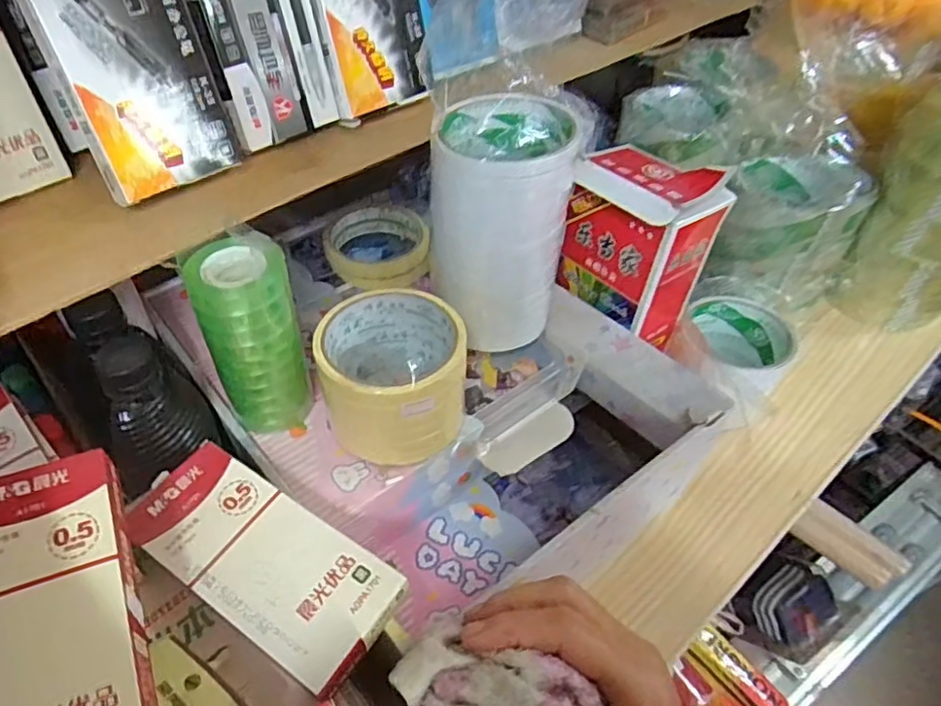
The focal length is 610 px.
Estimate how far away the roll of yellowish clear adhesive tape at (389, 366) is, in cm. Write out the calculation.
Endpoints: (389, 288), (389, 466)
Physical size ≈ 11.2 cm
Apparent size = 466 - 288 = 178 px
Depth = focal length · physical size / apparent size = 610 · 11.2 / 178 = 38.4 cm
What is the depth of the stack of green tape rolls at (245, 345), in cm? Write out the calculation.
Endpoints: (221, 237), (293, 427)
Physical size ≈ 12.3 cm
Apparent size = √((293 - 221)² + (427 - 237)²) = 203 px
Depth = focal length · physical size / apparent size = 610 · 12.3 / 203 = 37.0 cm
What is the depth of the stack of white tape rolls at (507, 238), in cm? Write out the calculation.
Endpoints: (525, 93), (469, 349)
Physical size ≈ 17.6 cm
Apparent size = √((525 - 469)² + (349 - 93)²) = 262 px
Depth = focal length · physical size / apparent size = 610 · 17.6 / 262 = 41.0 cm
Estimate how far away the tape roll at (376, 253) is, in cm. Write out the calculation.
Endpoints: (323, 246), (429, 246)
Physical size ≈ 8.8 cm
Apparent size = 429 - 323 = 106 px
Depth = focal length · physical size / apparent size = 610 · 8.8 / 106 = 50.6 cm
